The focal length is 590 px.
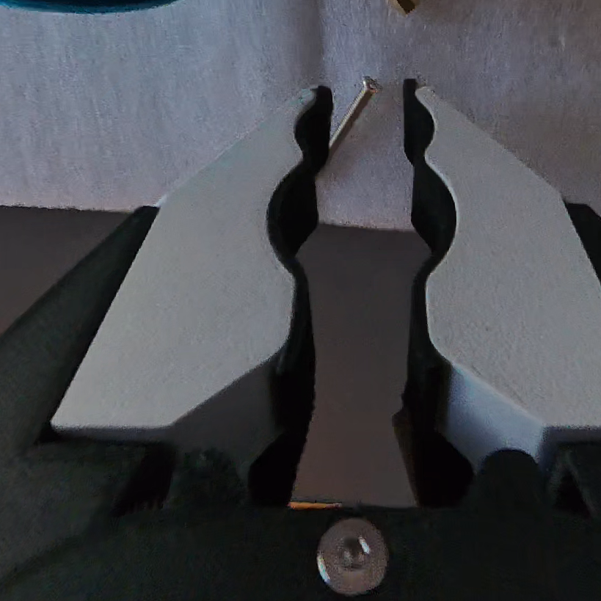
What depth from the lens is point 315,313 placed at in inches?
8.34

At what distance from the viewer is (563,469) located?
6.5cm

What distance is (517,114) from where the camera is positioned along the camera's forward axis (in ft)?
0.508

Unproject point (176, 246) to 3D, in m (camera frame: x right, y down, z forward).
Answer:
(-0.018, -0.010, 0.091)

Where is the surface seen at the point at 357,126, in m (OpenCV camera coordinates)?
(0.017, -0.052, 0.166)

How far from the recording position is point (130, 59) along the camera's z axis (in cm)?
16.5

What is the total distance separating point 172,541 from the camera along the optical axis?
0.060 m

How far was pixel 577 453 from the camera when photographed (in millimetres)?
65

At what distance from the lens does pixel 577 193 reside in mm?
167

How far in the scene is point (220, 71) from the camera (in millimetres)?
162

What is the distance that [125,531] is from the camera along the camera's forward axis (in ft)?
0.201

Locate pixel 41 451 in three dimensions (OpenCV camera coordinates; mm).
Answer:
(-26, 14, 72)
